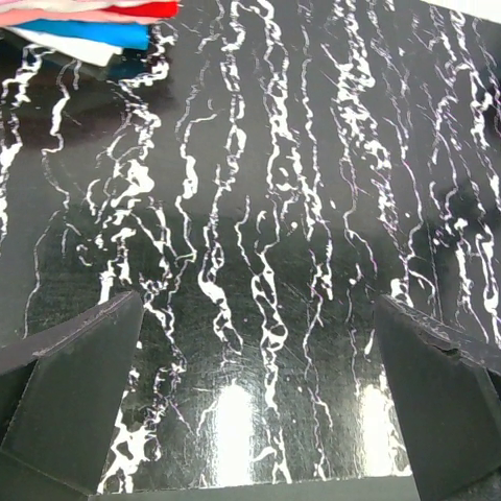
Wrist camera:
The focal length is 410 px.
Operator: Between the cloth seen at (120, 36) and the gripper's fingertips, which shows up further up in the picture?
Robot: In the picture, the cloth seen at (120, 36) appears further up.
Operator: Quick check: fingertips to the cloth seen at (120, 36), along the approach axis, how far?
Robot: 39.5 centimeters ahead.
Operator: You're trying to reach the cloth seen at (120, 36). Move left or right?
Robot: left
